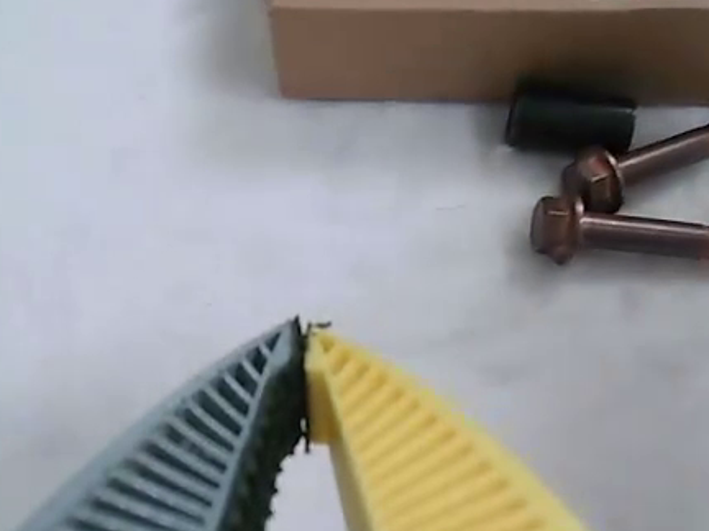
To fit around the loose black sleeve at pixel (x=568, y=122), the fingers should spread 0.024 m.
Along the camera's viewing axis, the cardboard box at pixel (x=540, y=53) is 0.287 m out.
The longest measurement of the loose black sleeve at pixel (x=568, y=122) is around 0.047 m.
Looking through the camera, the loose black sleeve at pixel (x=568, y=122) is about 0.287 m away.
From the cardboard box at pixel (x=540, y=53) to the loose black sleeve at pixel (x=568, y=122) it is 0.029 m.
